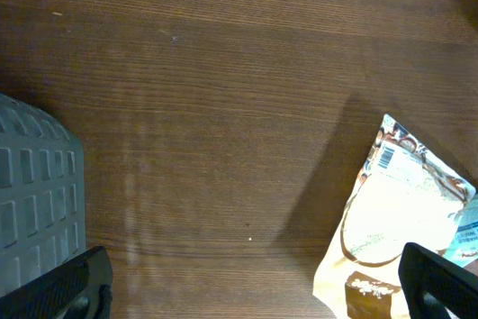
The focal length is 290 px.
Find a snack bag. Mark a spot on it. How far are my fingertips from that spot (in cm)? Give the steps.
Where the fingertips would meet: pixel (254, 260), depth ~ 9.5 cm
Snack bag: pixel (411, 195), depth ~ 31.5 cm
Ahead = object depth - fingertip depth = 31.5 - 9.5 = 22.0 cm
Right of the fingertips ~ 16.8 cm
Down from the fingertips ~ 0.8 cm
Straight-line distance = sqrt(ahead**2 + right**2 + down**2) = sqrt(22.0**2 + 16.8**2 + 0.8**2) = 27.7 cm
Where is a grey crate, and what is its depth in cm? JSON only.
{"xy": [25, 151], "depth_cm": 21.4}
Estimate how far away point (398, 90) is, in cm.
34.8
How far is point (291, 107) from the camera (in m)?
0.34
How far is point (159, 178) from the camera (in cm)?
32.7
